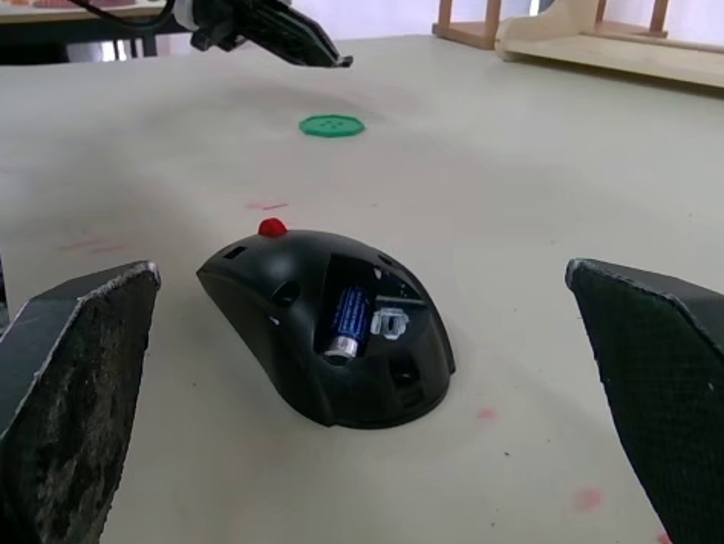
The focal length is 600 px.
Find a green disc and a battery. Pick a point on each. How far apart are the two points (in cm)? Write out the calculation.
Green disc: at (328, 124), depth ≈ 44.4 cm
Battery: at (352, 319), depth ≈ 19.1 cm
Difference across the image ≈ 10.8 cm
Depth difference = 44.4 - 19.1 = 25.3 cm
Total distance = sqrt(difference across the image^2 + depth difference^2) = sqrt(10.8^2 + 25.3^2) = 27.5 cm
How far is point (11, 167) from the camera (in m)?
0.378
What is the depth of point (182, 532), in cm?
14.4
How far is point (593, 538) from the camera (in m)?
0.142
